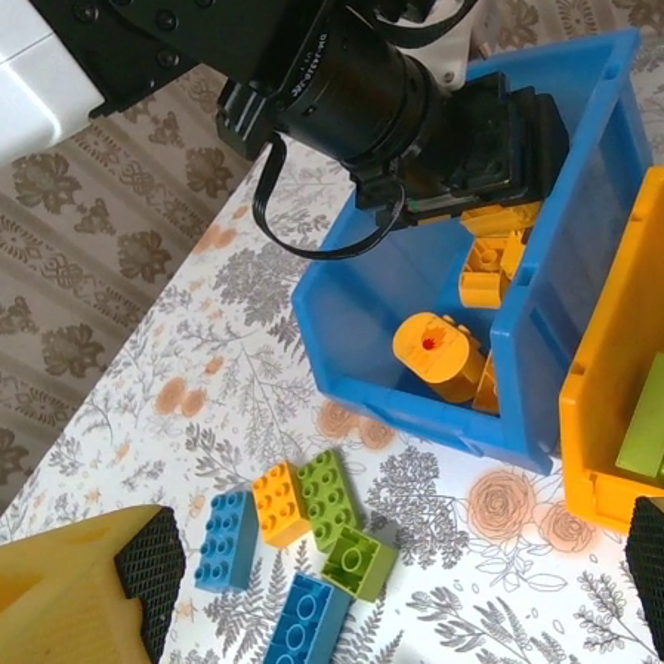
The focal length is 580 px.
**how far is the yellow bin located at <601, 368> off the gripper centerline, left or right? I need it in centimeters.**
9.5 centimetres to the right

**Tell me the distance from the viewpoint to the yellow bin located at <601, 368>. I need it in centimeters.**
26.9 centimetres

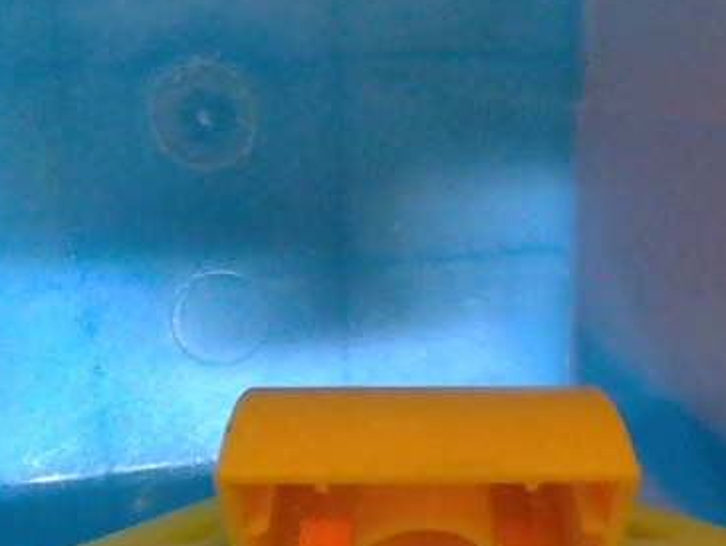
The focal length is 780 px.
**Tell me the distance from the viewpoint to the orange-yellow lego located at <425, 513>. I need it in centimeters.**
6.7 centimetres

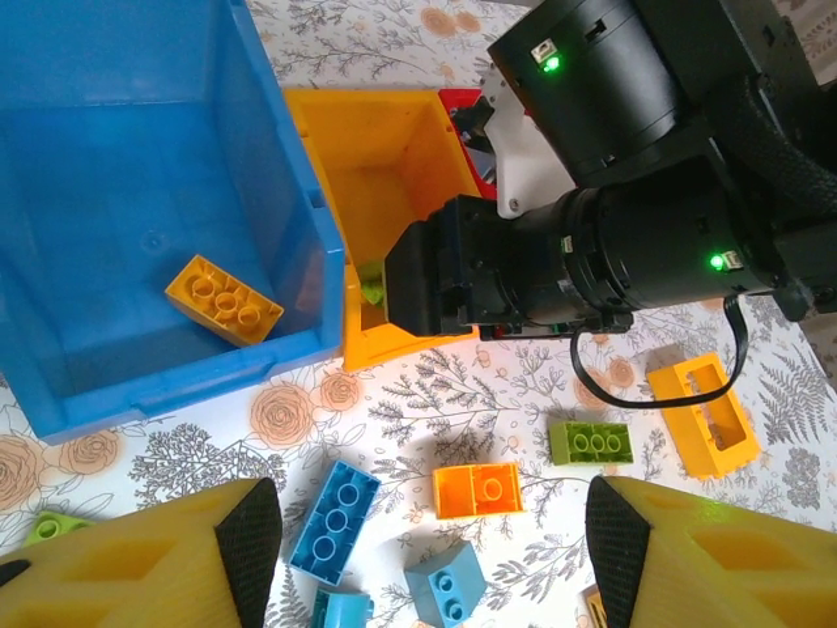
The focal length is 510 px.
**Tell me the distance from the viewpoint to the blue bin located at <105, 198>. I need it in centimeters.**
32.8 centimetres

